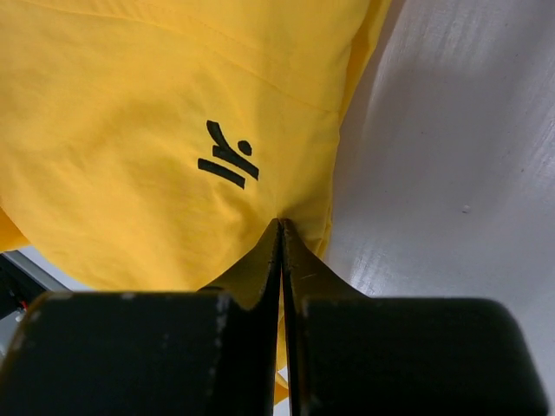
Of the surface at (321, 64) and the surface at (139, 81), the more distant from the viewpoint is the surface at (139, 81).
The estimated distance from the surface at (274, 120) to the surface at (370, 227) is 2.4 inches.
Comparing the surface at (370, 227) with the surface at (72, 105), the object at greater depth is the surface at (72, 105).
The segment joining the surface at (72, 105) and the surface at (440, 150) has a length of 7.2 inches.
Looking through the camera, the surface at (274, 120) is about 5.0 inches away.
